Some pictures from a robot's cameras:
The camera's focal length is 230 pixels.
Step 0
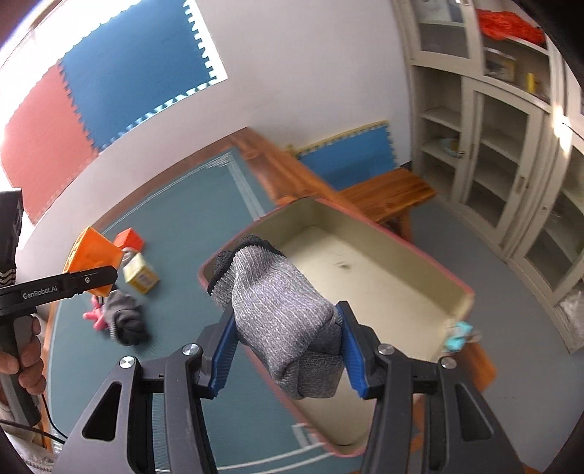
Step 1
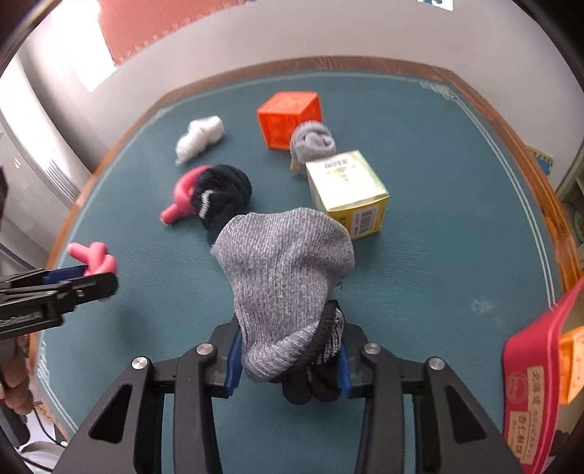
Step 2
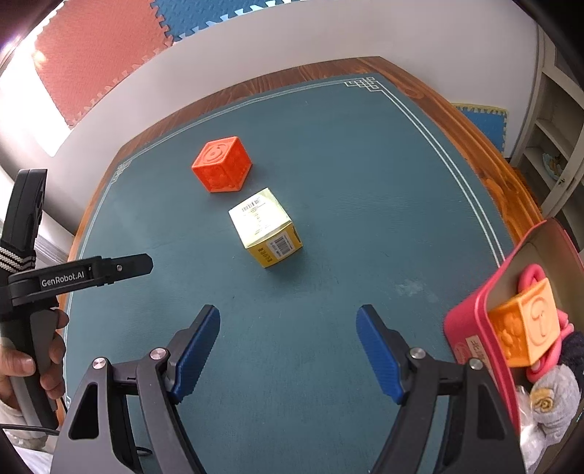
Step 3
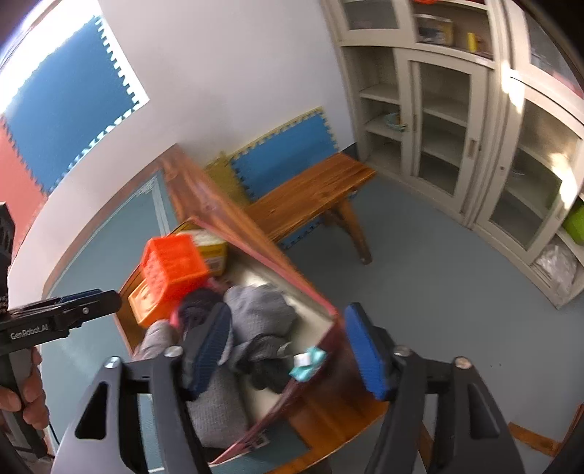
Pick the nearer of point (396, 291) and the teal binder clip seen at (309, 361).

The teal binder clip seen at (309, 361)

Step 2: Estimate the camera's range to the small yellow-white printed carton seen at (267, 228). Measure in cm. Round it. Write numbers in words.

Nineteen centimetres

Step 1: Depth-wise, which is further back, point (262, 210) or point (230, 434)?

Point (262, 210)

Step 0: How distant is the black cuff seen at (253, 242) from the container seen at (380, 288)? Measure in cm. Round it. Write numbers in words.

Eighteen centimetres

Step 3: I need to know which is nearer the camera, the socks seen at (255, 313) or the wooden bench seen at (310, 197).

The socks

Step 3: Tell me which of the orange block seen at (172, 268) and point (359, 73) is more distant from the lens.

Point (359, 73)

